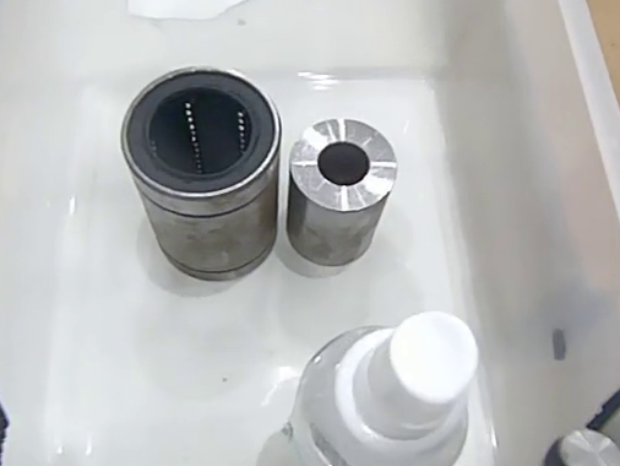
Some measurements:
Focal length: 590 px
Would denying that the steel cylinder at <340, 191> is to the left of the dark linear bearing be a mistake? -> No
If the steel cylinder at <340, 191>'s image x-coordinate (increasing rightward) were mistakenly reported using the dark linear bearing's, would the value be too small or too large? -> Too small
